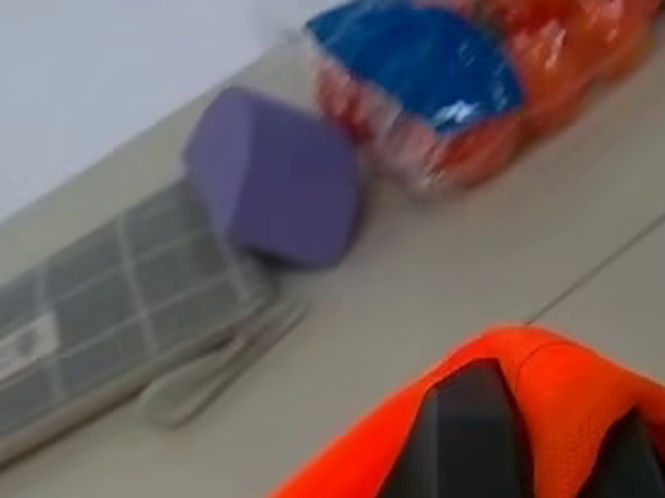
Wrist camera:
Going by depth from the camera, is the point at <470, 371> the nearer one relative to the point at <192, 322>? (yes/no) Yes.
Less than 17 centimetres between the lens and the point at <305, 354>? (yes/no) No.
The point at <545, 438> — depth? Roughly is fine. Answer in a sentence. The distance between the lens and the point at <545, 438> is 7 centimetres.
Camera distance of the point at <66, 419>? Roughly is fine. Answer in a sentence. The z-distance from the camera to the point at <66, 419> is 36 centimetres.
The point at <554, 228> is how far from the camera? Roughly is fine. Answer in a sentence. Seen from the camera, the point at <554, 228> lies at a depth of 34 centimetres.
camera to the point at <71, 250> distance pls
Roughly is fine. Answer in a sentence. The point at <71, 250> appears at a camera distance of 44 centimetres.
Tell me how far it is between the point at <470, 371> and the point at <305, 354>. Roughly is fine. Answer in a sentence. In the real scene, the point at <470, 371> and the point at <305, 354> are separated by 26 centimetres, point to point.
